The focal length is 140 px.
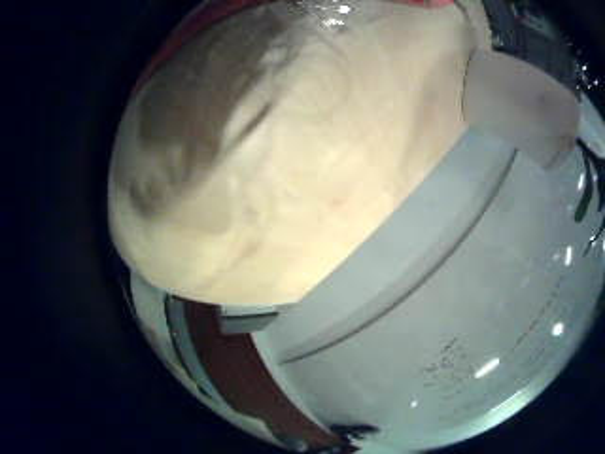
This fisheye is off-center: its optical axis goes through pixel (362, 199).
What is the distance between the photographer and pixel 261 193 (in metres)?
0.10

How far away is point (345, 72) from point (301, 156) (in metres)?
0.07

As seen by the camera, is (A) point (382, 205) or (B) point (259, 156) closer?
(B) point (259, 156)

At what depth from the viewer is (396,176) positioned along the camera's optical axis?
20.2 cm

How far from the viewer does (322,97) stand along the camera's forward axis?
8.5cm

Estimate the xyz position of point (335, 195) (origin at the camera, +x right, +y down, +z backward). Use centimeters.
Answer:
(-3.0, -0.5, -15.3)

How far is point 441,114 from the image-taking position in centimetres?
17.9

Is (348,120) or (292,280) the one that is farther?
(292,280)

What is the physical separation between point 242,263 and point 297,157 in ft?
0.45

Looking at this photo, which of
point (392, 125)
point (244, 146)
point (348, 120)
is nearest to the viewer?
point (244, 146)

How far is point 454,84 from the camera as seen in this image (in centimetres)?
15.2

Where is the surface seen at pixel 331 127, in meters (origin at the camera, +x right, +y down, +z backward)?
(-0.025, -0.058, -0.105)

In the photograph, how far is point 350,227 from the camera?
211 mm

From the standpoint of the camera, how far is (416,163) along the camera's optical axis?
0.710ft

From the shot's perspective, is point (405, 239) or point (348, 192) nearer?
point (348, 192)

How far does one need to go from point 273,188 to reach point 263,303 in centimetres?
25.3

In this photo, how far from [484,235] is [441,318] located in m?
0.42

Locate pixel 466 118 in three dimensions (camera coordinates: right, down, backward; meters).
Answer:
(0.206, -0.163, -0.218)

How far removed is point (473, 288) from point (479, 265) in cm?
10.5

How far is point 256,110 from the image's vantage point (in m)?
0.07

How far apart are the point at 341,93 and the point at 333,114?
0.02 m

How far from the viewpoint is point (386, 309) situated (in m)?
0.58

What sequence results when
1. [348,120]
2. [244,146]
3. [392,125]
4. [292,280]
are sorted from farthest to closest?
[292,280] > [392,125] > [348,120] > [244,146]
